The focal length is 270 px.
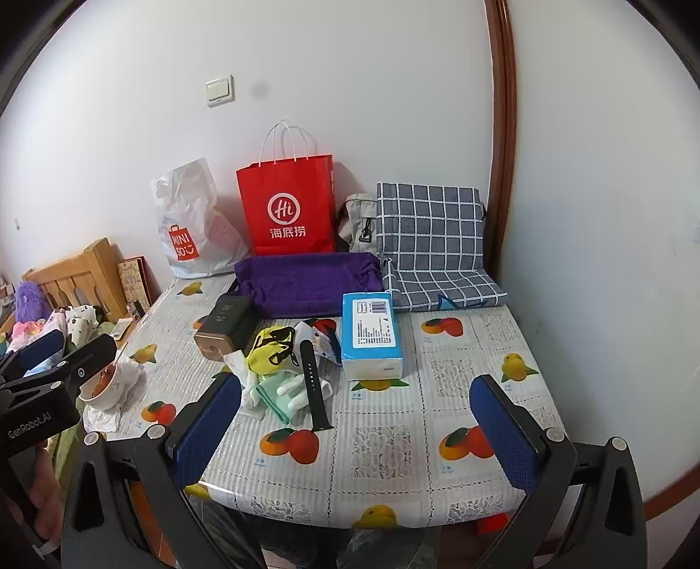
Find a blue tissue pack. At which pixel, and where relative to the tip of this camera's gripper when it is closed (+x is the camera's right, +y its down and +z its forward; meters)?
[371,335], offset (0.022, 0.021, 0.281)

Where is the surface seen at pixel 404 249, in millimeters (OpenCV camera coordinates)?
(112, -112, 611)

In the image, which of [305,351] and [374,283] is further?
[374,283]

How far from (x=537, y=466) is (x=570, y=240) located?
58.6 centimetres

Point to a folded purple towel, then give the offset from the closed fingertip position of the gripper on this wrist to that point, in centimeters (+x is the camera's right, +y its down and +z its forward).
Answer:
(306, 285), offset (-11.7, -6.7, 49.7)

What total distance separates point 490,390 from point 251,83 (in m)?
0.836

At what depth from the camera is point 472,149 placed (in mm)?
647

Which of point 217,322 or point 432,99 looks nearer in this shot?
point 217,322

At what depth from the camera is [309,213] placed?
64.4 centimetres

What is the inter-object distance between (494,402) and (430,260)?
565 mm

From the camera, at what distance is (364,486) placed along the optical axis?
0.273 m

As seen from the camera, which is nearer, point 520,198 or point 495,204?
point 520,198

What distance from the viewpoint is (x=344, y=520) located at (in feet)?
0.780

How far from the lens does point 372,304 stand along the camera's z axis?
468 mm

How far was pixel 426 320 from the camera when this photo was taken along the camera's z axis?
1.696 feet

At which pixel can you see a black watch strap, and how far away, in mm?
(315, 385), 370 mm

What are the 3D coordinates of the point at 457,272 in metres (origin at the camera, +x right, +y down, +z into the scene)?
(0.249, -0.061, 0.626)

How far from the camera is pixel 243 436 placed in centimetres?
32.7

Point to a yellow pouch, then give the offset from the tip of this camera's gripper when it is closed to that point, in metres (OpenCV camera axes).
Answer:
[268,352], offset (-0.123, 0.040, 0.227)

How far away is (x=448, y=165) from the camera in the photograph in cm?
68.1

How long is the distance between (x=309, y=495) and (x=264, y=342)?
0.246m
